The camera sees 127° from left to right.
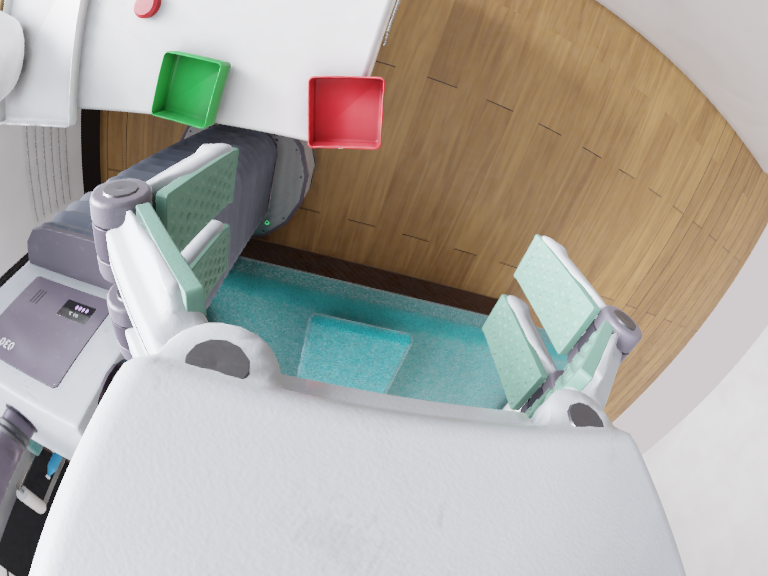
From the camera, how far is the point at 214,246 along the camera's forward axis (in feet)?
0.360

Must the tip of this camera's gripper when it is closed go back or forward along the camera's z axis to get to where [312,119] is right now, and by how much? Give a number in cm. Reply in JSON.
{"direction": "forward", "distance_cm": 40.0}

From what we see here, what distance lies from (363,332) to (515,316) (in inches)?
37.38

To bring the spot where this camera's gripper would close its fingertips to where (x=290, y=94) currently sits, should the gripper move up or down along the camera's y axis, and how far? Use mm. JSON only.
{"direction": "up", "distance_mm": 314}

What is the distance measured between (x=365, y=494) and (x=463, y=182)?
5.446 ft

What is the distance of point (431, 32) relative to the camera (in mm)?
1157

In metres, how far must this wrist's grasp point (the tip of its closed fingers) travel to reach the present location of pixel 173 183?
0.076

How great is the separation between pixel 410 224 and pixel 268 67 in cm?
125.1

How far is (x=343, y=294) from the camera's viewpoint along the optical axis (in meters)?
1.218

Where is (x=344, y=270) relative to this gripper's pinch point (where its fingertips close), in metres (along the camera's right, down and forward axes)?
(-0.184, -0.068, 1.505)

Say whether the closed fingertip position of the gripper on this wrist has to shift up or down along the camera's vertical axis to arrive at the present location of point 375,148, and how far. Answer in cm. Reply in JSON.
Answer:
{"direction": "up", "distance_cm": 21.2}

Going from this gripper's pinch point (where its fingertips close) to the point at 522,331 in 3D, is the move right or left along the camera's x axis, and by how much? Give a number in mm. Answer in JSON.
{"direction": "right", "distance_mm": 54}

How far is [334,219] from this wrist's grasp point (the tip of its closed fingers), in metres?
1.586

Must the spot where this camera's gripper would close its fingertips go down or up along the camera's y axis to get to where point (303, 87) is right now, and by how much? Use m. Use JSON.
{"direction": "up", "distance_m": 0.322}

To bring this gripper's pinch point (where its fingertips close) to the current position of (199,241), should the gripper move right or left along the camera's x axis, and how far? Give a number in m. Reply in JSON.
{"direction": "left", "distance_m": 0.060}

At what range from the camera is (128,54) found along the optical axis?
42.4cm

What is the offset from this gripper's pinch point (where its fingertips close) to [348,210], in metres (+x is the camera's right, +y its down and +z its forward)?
(-0.168, -0.358, 1.509)

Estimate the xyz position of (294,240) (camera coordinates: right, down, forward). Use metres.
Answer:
(-0.457, -0.243, 1.724)

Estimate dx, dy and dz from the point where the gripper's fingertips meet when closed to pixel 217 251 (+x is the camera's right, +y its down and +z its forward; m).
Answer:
(-0.056, 0.002, -0.016)

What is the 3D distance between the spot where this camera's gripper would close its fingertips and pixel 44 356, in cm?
53.4
